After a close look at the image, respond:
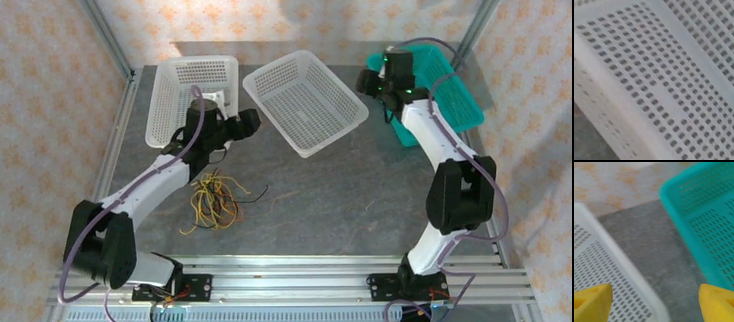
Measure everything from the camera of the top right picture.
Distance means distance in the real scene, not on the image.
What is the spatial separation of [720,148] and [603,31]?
0.19 meters

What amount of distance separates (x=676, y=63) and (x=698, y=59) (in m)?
0.04

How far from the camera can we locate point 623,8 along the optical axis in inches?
16.06

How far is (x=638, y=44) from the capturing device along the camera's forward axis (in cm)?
39.1

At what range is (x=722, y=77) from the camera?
43.5cm

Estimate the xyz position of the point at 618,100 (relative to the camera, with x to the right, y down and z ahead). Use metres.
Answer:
(-0.023, 0.013, 0.209)

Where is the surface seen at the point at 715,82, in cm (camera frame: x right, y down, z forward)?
(8.1, 0.4, 43.0)

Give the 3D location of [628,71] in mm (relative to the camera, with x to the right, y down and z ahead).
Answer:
(-29, -9, 364)

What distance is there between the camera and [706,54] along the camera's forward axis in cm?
43.6

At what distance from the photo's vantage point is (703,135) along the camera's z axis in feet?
1.22

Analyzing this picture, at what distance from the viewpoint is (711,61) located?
0.43m

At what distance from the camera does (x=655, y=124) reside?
13.80 inches

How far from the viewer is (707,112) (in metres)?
0.39

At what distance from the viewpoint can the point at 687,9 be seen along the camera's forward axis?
1.421 feet
